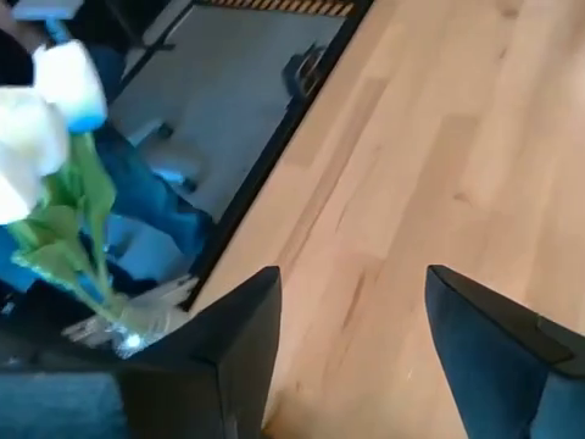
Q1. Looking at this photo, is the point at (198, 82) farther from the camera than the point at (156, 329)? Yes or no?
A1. yes

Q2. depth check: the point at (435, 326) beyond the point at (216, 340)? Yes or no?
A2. yes

